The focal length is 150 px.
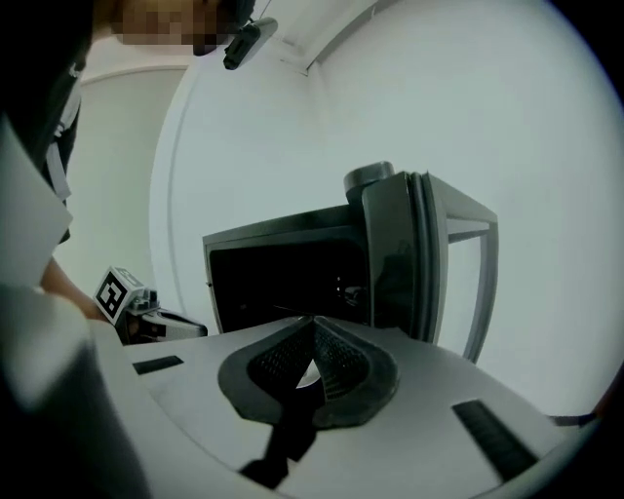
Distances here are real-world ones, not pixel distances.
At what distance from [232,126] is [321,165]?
0.530 metres

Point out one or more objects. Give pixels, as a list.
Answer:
- swung-out door (406, 255)

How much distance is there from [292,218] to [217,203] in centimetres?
57.3

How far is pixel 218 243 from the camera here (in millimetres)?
243

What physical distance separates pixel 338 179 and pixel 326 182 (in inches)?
3.20

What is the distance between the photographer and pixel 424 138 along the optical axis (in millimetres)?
474

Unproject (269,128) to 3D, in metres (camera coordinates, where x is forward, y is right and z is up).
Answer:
(0.600, -0.218, 0.595)

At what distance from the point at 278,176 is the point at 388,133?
0.609 meters

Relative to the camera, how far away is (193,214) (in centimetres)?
49.8

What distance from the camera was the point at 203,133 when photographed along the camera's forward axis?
0.437 meters

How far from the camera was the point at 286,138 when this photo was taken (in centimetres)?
66.5

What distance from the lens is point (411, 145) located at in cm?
52.5

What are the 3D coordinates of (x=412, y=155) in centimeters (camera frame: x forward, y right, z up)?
(53.6, 45.8, 42.4)

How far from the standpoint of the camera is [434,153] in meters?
0.465

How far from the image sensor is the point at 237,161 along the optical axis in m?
0.558

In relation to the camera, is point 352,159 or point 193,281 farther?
point 352,159

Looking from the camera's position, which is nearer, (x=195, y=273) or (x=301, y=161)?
(x=195, y=273)

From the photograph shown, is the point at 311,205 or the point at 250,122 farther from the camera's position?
the point at 311,205
